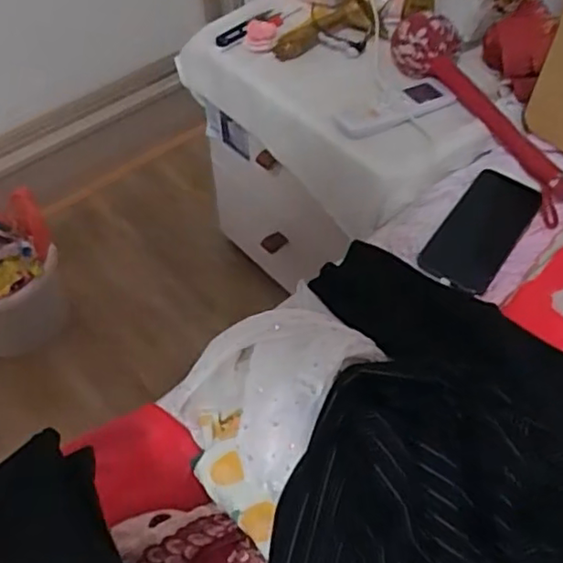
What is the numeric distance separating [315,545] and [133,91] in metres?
1.142

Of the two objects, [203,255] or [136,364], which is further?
[203,255]

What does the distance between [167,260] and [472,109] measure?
0.692m

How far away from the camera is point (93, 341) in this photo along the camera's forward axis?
111.4 cm

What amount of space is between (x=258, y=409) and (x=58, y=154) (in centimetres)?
102.2

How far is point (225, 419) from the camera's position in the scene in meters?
0.557

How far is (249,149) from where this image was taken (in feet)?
3.216

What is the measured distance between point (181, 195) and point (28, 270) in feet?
1.322

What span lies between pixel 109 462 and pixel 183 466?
6.5cm

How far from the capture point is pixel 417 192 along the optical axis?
759 mm

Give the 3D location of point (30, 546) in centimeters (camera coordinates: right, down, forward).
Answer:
(-15.3, 16.2, 39.4)

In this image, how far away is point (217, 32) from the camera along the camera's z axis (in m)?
0.972

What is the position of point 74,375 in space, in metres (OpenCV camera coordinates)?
(-0.358, 0.162, 1.115)

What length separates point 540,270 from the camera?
2.181 ft

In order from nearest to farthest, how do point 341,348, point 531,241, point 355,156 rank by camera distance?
point 341,348 < point 531,241 < point 355,156

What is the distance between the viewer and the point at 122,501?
1.760 feet

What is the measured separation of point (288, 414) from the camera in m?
0.520

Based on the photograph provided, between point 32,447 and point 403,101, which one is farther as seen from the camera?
point 403,101

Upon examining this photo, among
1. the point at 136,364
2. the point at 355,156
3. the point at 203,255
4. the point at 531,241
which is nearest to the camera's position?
the point at 531,241

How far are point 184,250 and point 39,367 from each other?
0.353 meters

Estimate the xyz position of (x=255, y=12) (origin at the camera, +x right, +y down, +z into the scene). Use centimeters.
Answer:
(-4.2, -43.0, 102.3)

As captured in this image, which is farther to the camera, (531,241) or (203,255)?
(203,255)

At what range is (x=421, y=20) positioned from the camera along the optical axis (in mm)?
848
